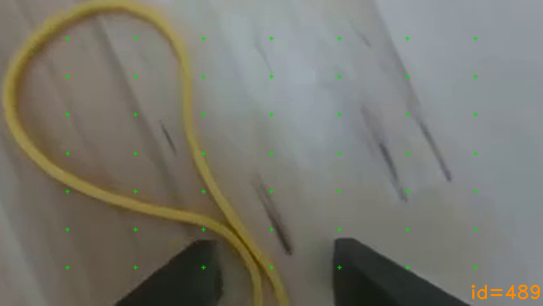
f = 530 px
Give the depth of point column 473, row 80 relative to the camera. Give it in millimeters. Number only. 98
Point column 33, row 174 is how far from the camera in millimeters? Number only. 87
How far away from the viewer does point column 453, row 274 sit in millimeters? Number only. 98
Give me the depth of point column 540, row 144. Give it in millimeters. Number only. 100
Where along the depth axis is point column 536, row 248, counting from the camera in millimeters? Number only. 100
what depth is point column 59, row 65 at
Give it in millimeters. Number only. 89
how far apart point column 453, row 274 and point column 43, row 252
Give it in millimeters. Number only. 72
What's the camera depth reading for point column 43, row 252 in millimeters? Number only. 86
